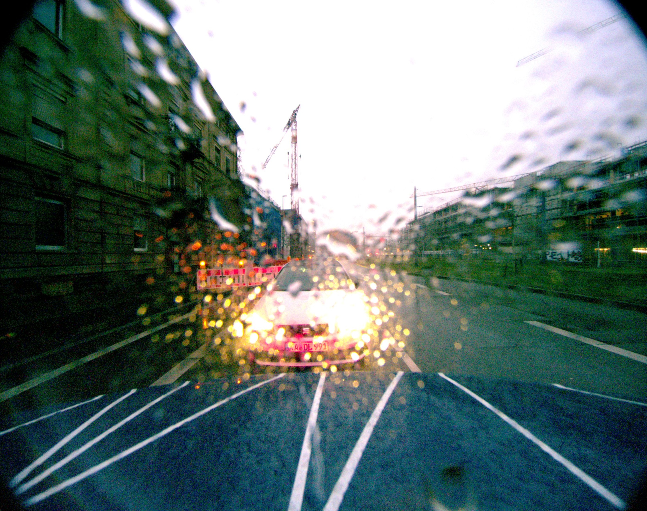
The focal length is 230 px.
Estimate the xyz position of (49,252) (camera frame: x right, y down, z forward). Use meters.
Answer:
(-9.66, -0.20, 7.97)

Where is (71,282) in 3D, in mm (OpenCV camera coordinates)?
(-9368, 887, 8388)

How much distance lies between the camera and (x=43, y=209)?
775 centimetres

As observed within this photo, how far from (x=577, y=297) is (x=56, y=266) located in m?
17.3

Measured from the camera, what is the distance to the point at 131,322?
6121 millimetres

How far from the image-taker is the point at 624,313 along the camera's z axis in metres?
5.40

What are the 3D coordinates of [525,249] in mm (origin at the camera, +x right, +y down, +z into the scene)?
(47088, -2116, 53385)

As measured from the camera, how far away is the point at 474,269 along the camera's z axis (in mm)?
21964

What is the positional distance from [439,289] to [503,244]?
7083cm

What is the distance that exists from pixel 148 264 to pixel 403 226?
96.0ft

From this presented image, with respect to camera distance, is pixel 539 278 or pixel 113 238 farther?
pixel 539 278

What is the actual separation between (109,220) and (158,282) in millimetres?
4008

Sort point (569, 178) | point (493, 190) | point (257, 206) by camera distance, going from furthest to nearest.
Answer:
point (493, 190) → point (569, 178) → point (257, 206)

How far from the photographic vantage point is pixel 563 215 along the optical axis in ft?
146

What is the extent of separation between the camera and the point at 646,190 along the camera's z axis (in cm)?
3177

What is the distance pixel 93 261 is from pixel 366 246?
5692cm

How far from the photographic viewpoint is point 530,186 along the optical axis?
51.8 meters

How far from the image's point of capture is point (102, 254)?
31.2 feet

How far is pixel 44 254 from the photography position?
759 cm

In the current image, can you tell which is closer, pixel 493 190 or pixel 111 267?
pixel 111 267

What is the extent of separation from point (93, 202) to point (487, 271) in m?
25.8

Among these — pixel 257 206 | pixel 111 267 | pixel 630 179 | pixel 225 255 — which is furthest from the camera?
pixel 630 179
